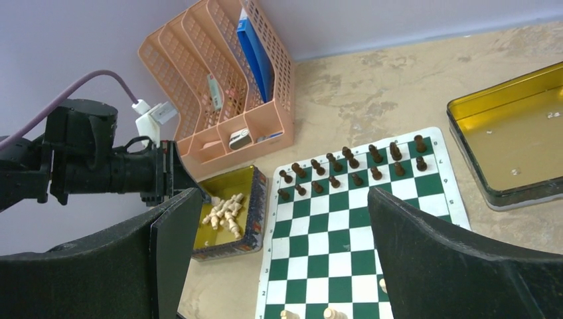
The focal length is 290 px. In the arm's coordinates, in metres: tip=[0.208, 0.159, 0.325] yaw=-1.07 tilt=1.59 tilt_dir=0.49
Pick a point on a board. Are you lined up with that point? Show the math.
Board: pixel (321, 272)
Spot straight below the gripper: (412, 317)
Error right in the picture: about -0.118 m
Error up in the picture: about 0.077 m
Picture right, in the arm's axes = (cos(yaw), sin(yaw)) = (cos(-1.07), sin(-1.07)) = (0.480, -0.877)
Picture up, in the arm's axes = (-sin(yaw), cos(yaw)) = (0.877, 0.480)
Move = error right * picture right + error up * picture up = -0.118 * (0.480, -0.877) + 0.077 * (0.877, 0.480) = (0.011, 0.140) m
Goal = tip + move = (0.208, 0.159) + (0.011, 0.140) = (0.219, 0.299) m
Distance to move = sqrt(0.011^2 + 0.140^2) = 0.140 m
Lined up (within 0.02 m)? 0.140 >= 0.02, so no
